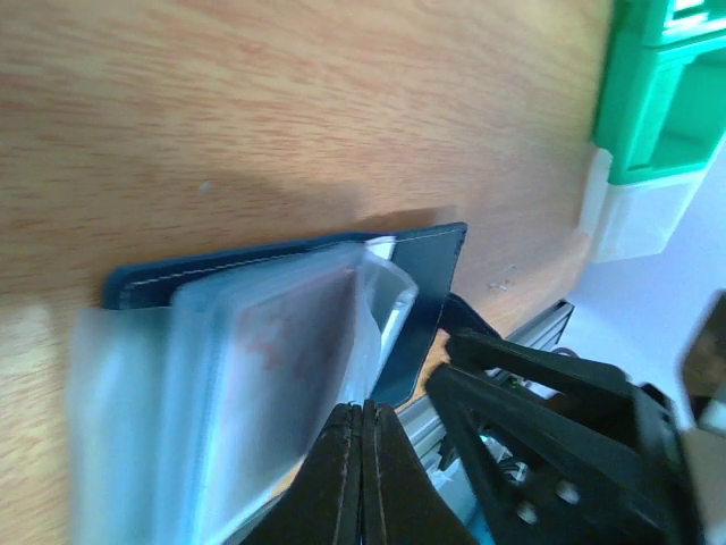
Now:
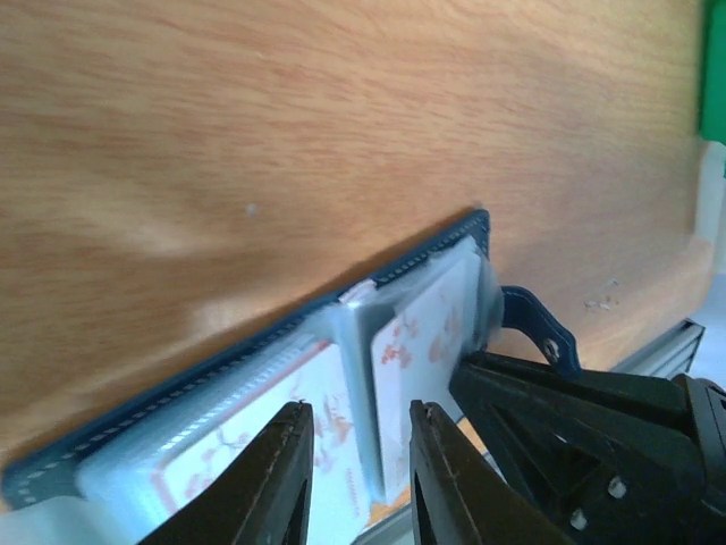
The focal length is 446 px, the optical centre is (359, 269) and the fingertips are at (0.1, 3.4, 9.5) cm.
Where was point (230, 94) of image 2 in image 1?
[193, 66]
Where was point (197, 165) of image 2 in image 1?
[153, 138]
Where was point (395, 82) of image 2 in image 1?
[353, 69]
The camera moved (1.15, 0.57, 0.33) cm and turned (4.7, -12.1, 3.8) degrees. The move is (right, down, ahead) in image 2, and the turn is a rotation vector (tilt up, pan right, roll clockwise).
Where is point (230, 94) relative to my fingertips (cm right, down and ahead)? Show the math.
Same point in image 1: (193, 66)
Lens distortion: small
Without the rotation = (193, 66) rotated by (-4.7, 12.1, -3.8) degrees = (287, 126)
Shift in x = 287 − 230 = 57 px
Pixels from centre = 287 − 359 = -72 px
Depth = (focal length × move right − pixels from centre × move ahead) / shift = (446 × 1.15 − (-72) × 0.33) / 57 = (512.9 − (-23.76)) / 57 = 536.66 / 57 = 9.4 cm
Right of the camera = (x − centre x) × depth / focal length = (230 − 359) × 9.4 / 446 = -2.7 cm
Down from the camera = (y − centre y) × depth / focal length = (94 − 269) × 9.4 / 446 = -3.7 cm
From the fingertips = (right, down, depth) − fingertips = (-2.7, -3.7, 9.4) − (0.1, 3.4, 9.5) = (-2.8, -7.1, -0.1) cm
Between the fingers? no
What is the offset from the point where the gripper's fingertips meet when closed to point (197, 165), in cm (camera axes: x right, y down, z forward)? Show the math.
Same point in image 1: (153, 138)
Lens distortion: small
Without the rotation = (153, 138) rotated by (-4.7, 12.1, -3.8) degrees = (255, 194)
Shift in x = 255 − 197 = 58 px
Pixels from centre = 255 − 359 = -104 px
Depth = (focal length × move right − pixels from centre × move ahead) / shift = (446 × 1.15 − (-104) × 0.33) / 58 = (512.9 − (-34.32)) / 58 = 547.22 / 58 = 9.4 cm
Right of the camera = (x − centre x) × depth / focal length = (197 − 359) × 9.4 / 446 = -3.4 cm
Down from the camera = (y − centre y) × depth / focal length = (165 − 269) × 9.4 / 446 = -2.2 cm
From the fingertips = (right, down, depth) − fingertips = (-3.4, -2.2, 9.4) − (0.1, 3.4, 9.5) = (-3.5, -5.6, -0.1) cm
Between the fingers? no
